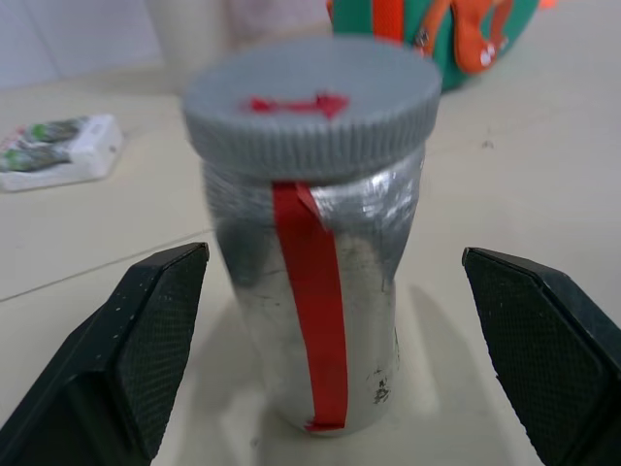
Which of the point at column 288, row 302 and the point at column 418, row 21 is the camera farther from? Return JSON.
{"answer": "point at column 418, row 21"}
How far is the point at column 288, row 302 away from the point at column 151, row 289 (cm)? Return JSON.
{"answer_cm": 2.8}
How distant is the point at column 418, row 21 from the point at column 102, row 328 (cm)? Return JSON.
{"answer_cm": 31.4}
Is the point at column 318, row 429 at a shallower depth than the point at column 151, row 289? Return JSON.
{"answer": false}
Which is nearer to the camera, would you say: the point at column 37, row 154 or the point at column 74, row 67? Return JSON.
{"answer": "point at column 37, row 154"}
